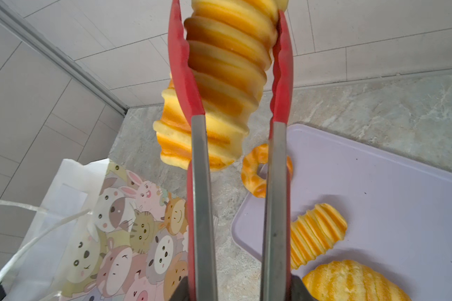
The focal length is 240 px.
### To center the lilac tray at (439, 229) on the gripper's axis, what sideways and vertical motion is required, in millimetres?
right 300 mm, then down 163 mm

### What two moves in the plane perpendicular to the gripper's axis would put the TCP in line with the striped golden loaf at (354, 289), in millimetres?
right 159 mm, then down 211 mm

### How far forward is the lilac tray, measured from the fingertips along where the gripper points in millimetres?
204 mm

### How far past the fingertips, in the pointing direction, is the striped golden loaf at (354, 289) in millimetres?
148 mm

